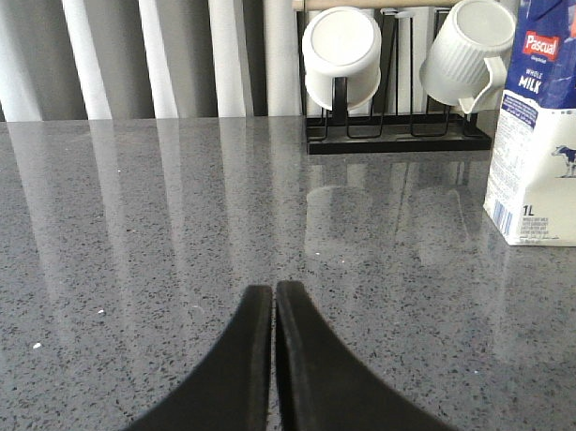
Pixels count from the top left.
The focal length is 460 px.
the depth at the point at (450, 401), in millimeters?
230 mm

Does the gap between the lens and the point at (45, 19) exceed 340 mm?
Yes

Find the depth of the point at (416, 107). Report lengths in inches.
27.0 in

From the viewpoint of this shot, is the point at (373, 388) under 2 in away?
No

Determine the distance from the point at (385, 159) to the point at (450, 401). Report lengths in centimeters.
34.7 cm

